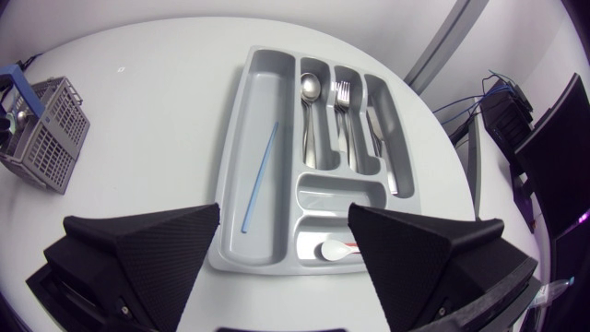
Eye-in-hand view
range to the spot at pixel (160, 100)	314 mm
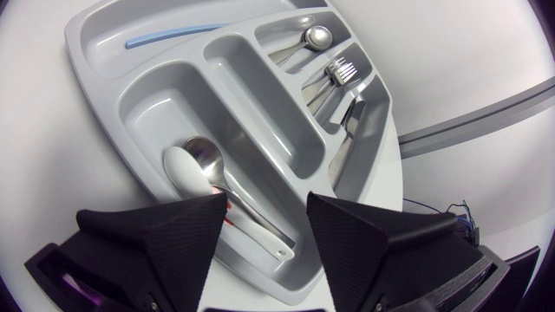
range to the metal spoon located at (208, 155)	130 mm
